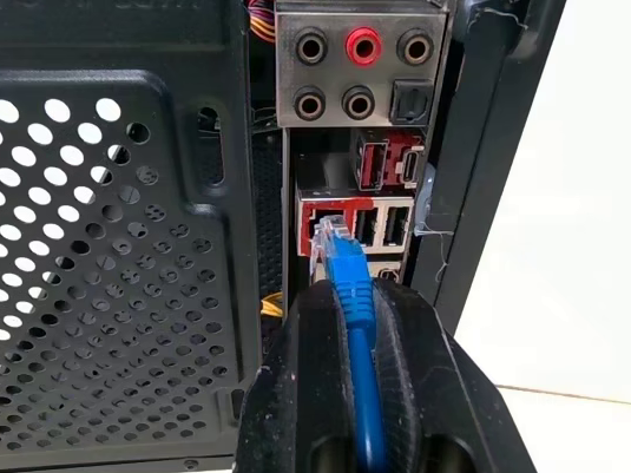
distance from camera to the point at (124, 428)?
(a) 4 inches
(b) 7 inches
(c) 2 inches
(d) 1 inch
b
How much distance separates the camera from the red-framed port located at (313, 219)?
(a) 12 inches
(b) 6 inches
b
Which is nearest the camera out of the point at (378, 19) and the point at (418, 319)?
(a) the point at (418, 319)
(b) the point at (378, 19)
a
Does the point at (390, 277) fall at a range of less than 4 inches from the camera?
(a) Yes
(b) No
b
